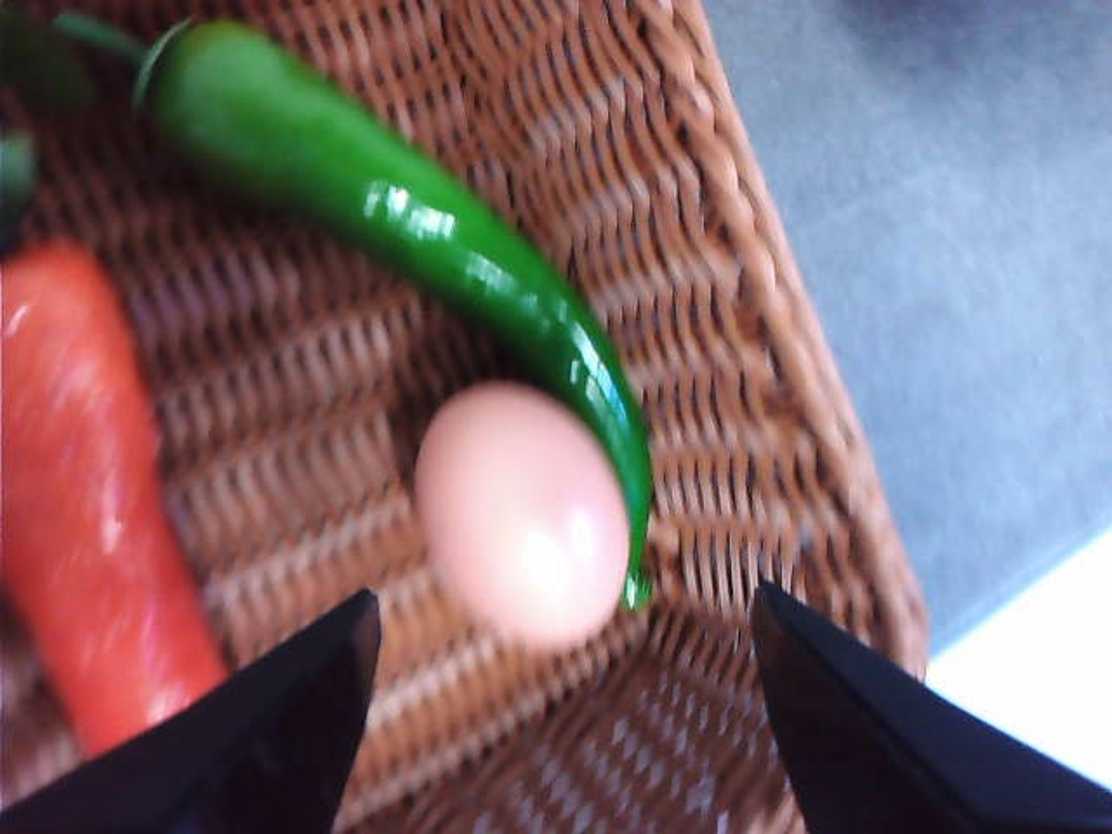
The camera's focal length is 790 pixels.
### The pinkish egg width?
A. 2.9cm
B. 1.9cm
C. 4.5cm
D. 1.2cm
C

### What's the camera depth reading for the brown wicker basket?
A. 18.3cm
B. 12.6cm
A

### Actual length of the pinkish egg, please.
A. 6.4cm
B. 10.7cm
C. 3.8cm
A

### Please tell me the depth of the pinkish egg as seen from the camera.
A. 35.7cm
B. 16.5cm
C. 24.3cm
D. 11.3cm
B

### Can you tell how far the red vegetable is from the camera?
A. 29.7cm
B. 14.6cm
B

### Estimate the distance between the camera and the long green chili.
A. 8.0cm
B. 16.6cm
B

